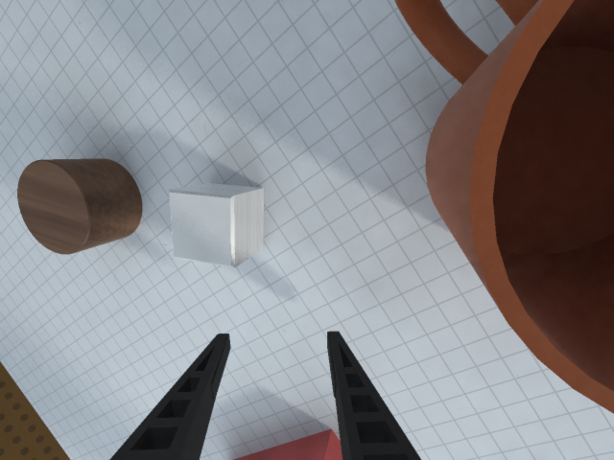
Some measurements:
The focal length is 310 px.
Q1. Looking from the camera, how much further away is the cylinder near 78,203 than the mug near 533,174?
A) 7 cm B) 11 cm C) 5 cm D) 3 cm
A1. D)

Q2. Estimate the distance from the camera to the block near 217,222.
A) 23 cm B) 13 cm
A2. B)

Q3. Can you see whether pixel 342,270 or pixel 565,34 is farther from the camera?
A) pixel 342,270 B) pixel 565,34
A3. A)

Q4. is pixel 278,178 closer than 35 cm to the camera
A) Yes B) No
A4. A)

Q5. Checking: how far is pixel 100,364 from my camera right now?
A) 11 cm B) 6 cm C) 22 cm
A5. C)

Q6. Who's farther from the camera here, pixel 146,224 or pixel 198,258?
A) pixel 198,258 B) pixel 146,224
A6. B)

